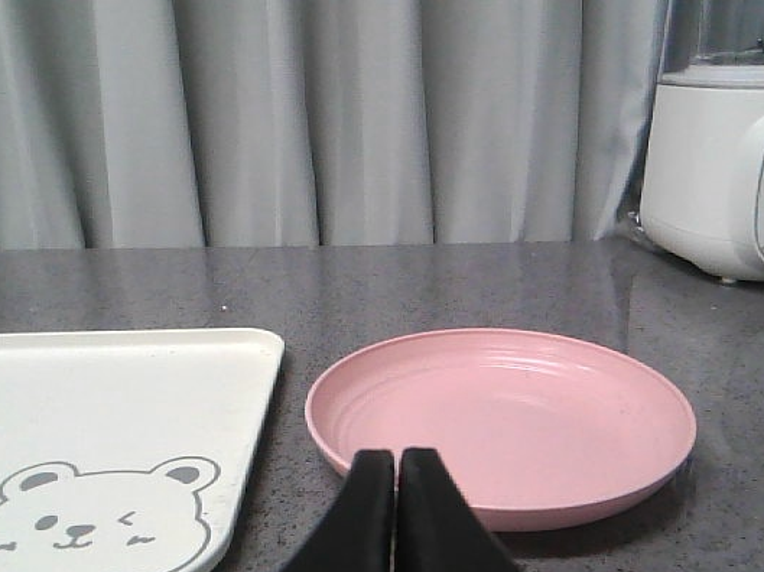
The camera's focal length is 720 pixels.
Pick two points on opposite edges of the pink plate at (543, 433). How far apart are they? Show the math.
Real span ≈ 18.6 cm
Edge pixels: (307, 412), (691, 447)
Span in pixels = √((691 - 307)² + (447 - 412)²) = 386 px
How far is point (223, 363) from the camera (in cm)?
48.4
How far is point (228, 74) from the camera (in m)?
0.742
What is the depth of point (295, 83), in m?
0.734
